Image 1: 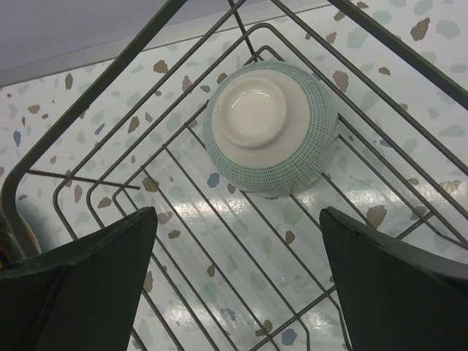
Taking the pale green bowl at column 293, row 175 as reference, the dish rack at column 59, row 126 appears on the left side in the photo.
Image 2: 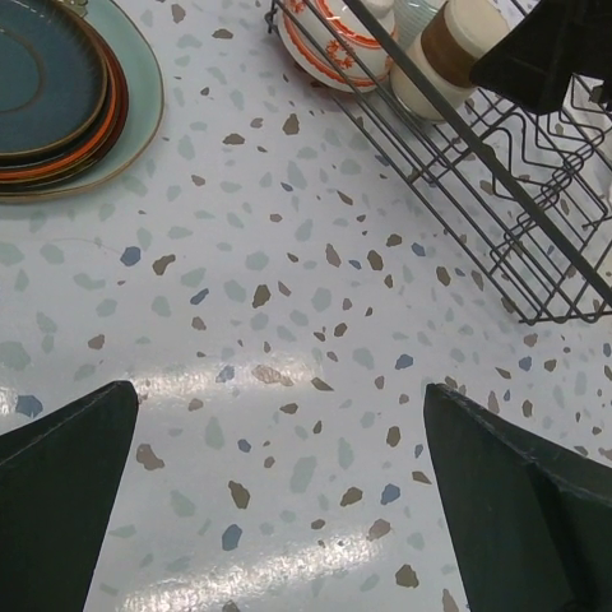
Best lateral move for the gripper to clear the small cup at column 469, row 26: left.
